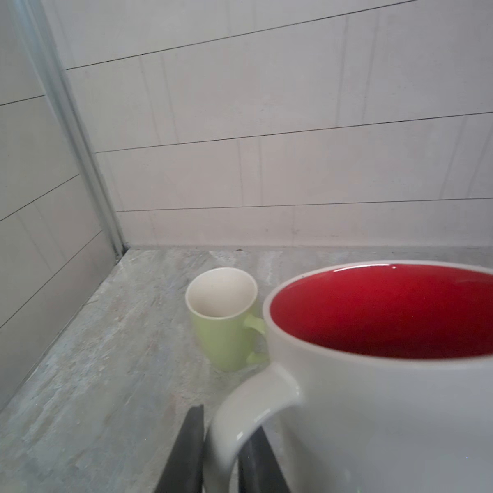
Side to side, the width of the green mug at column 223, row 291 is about 6.8 cm.
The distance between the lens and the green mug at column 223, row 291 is 35.0 cm.
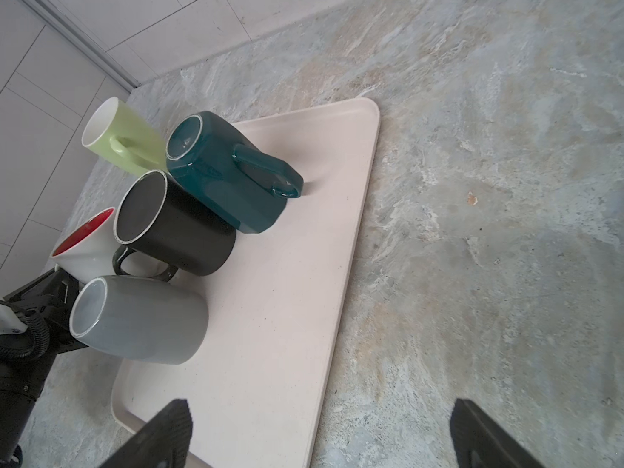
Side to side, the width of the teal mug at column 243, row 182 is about 7.5 cm.
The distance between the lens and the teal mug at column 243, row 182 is 28.9 cm.
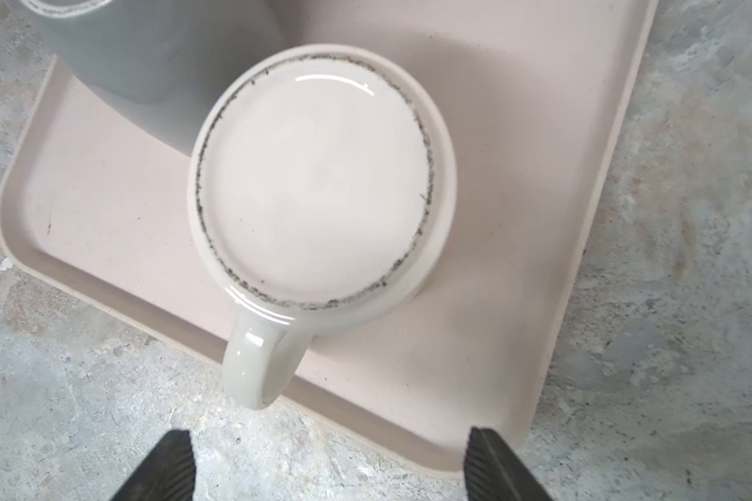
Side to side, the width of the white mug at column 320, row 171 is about 7.7 cm.
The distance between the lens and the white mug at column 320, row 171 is 13.4 cm.
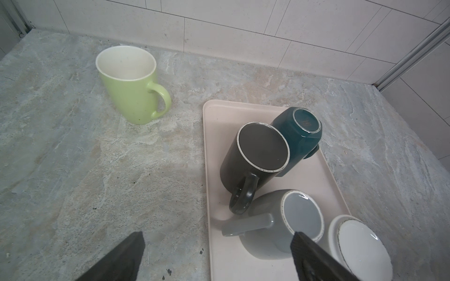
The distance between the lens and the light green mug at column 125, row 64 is 26.9 cm.
